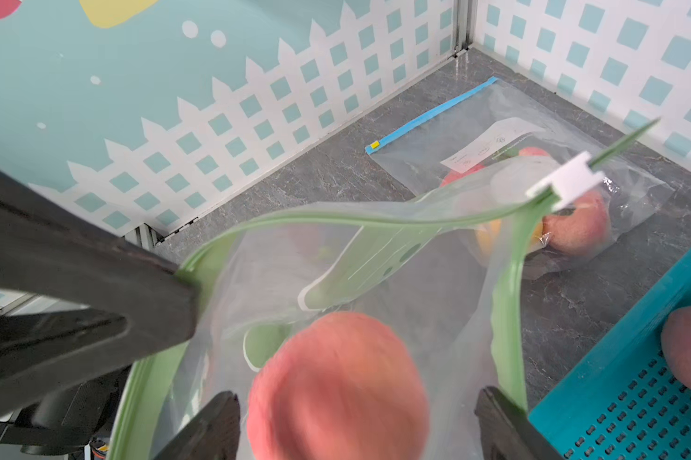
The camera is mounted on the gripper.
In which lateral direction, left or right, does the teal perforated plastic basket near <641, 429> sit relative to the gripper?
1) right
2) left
1
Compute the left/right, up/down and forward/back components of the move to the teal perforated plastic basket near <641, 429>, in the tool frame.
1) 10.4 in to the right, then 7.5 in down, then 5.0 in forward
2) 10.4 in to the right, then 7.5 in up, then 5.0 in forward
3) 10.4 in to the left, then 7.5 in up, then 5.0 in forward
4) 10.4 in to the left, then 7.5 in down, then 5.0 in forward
1
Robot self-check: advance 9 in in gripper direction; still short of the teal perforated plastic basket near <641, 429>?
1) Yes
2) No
2
